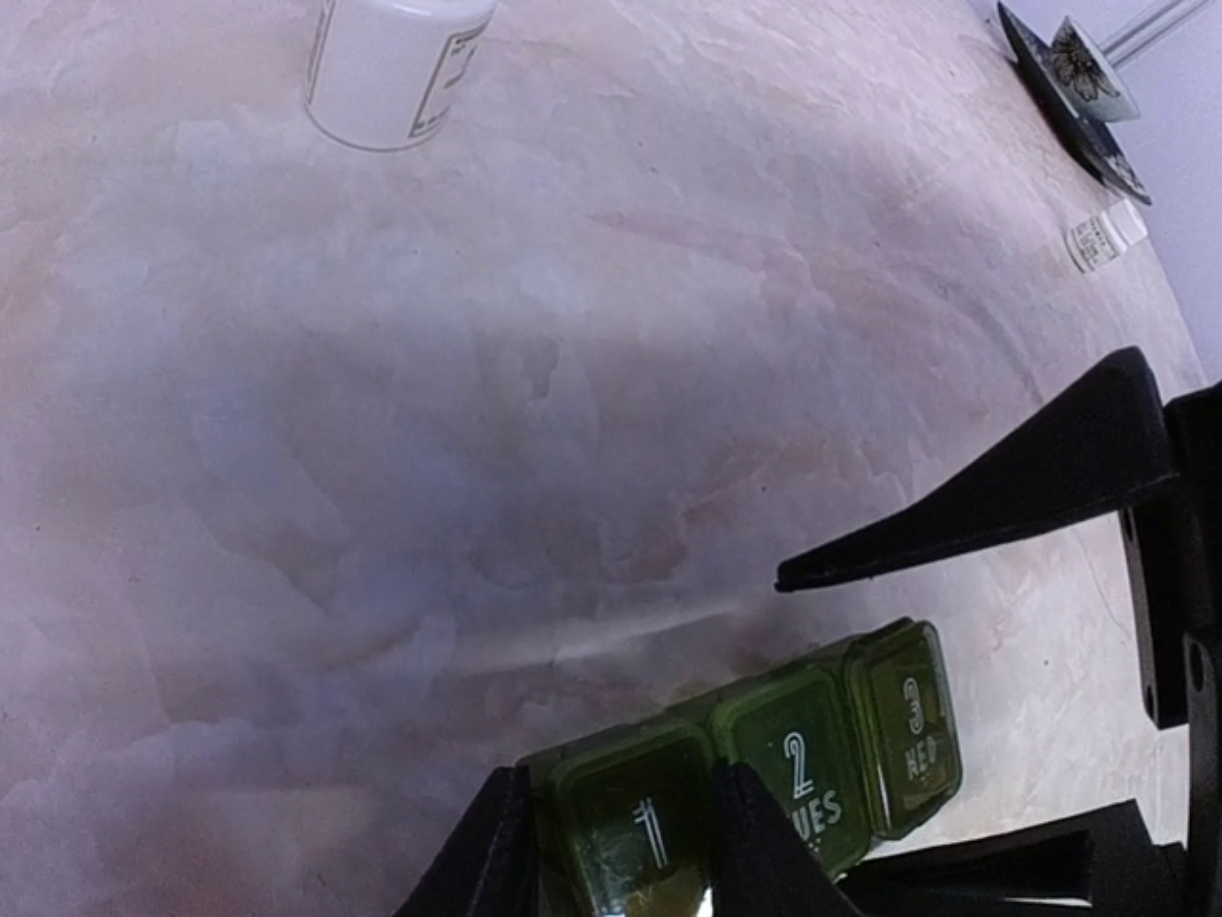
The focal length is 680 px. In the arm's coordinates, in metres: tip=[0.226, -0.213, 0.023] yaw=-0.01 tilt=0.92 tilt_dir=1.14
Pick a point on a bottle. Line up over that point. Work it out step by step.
Bottle: pixel (392, 58)
Where the gripper would land: (621, 793)
Offset right in the picture ~ -0.051 m
Offset up in the picture ~ 0.122 m
Picture right, in the arm's axes = (cos(yaw), sin(yaw)) = (cos(-0.01), sin(-0.01)) = (1.000, -0.010)
Picture up, in the arm's axes = (-sin(yaw), cos(yaw)) = (0.010, 1.000)
Move = offset right * picture right + offset up * picture up = -0.051 * (1.000, -0.010) + 0.122 * (0.010, 1.000) = (-0.050, 0.123) m
Target = tip + move = (0.226, -0.213) + (-0.050, 0.123) = (0.176, -0.090) m
Length of the move = sqrt((-0.050)**2 + 0.123**2) = 0.133 m
Lined up before moving (within 0.02 m)? 0.133 >= 0.02, so no
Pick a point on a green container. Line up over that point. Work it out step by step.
Green container: pixel (892, 669)
Where the gripper would land: (621, 793)
Offset right in the picture ~ 0.054 m
Offset up in the picture ~ 0.017 m
Picture right, in the arm's axes = (cos(yaw), sin(yaw)) = (cos(-0.01), sin(-0.01)) = (1.000, -0.010)
Picture up, in the arm's axes = (-sin(yaw), cos(yaw)) = (0.010, 1.000)
Move = offset right * picture right + offset up * picture up = 0.054 * (1.000, -0.010) + 0.017 * (0.010, 1.000) = (0.054, 0.016) m
Target = tip + move = (0.226, -0.213) + (0.054, 0.016) = (0.280, -0.197) m
Length of the move = sqrt(0.054**2 + 0.016**2) = 0.056 m
Lined up before moving (within 0.02 m)? 0.056 >= 0.02, so no
